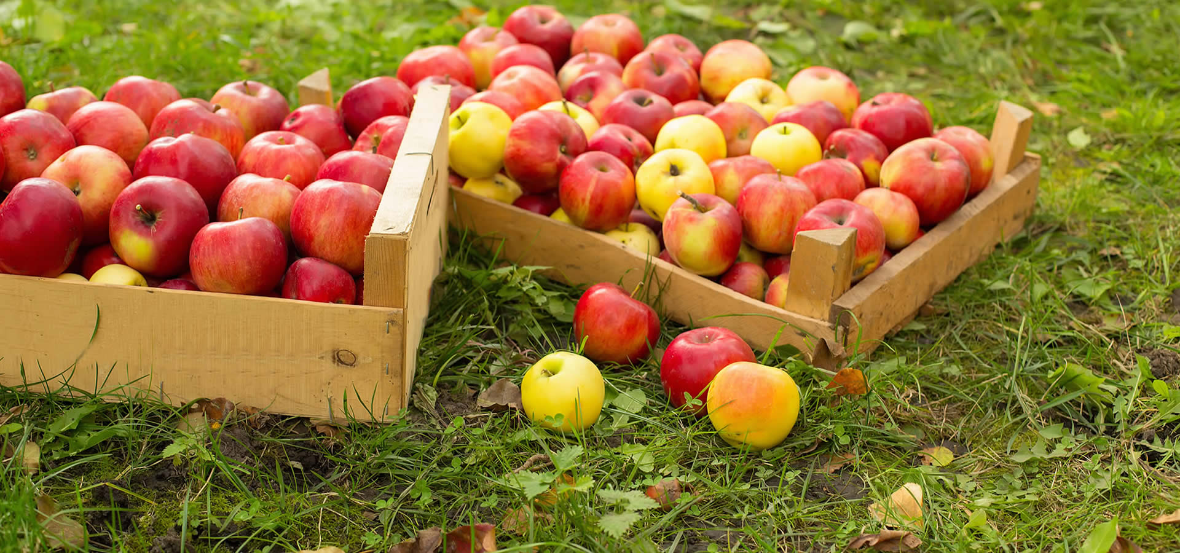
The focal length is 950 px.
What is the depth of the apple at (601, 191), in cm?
324.4
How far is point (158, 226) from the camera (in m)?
2.574
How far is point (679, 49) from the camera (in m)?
4.418
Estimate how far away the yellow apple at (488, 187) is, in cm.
357.6
